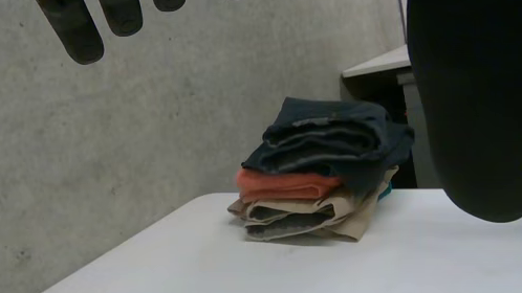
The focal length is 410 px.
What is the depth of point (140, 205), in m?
0.88
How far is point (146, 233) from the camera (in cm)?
85.0
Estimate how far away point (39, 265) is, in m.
0.70
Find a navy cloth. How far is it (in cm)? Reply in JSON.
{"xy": [348, 140], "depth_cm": 60.5}
